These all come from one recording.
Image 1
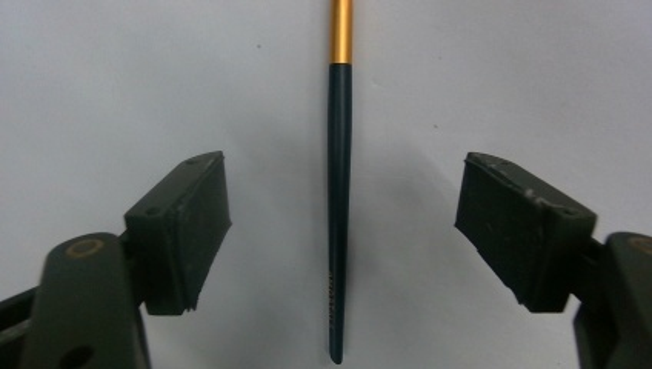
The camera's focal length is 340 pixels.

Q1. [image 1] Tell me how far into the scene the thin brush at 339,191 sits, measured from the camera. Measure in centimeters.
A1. about 11.6 cm

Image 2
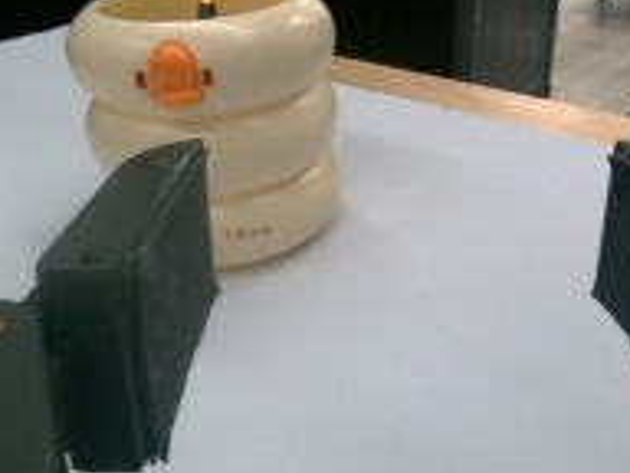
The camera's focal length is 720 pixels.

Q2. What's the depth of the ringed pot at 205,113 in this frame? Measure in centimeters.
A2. about 25.3 cm

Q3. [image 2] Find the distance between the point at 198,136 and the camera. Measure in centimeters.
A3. about 26.0 cm

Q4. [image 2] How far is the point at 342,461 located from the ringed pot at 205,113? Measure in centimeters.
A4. about 12.7 cm

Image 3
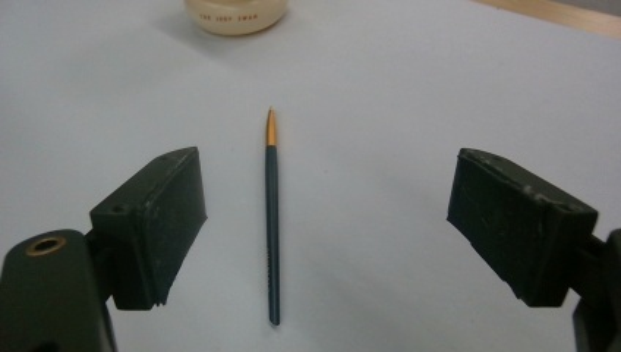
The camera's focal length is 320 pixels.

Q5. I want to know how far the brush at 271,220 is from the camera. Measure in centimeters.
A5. about 17.8 cm

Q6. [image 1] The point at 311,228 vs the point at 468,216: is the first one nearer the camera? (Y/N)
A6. N

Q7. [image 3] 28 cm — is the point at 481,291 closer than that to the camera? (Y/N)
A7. Y

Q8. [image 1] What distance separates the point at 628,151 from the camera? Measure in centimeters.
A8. about 11.9 cm

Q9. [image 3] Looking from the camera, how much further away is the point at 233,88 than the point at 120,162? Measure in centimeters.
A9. about 3.8 cm

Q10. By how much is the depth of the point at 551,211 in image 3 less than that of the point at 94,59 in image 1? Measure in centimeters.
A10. 4.3 cm

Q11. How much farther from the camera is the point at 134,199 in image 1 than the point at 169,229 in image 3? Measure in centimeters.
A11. 4.0 cm

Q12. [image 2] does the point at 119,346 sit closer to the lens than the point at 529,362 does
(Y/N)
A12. Y

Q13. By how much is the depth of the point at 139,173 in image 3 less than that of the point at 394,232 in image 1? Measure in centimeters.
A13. 4.1 cm

